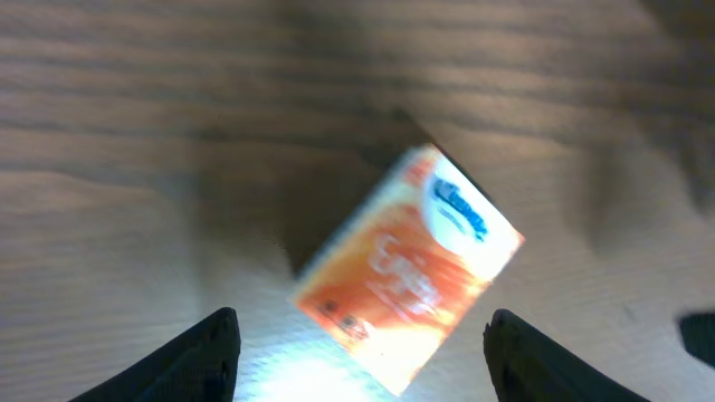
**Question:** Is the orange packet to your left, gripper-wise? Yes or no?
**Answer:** no

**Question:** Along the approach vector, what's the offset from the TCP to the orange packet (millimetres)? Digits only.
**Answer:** 30

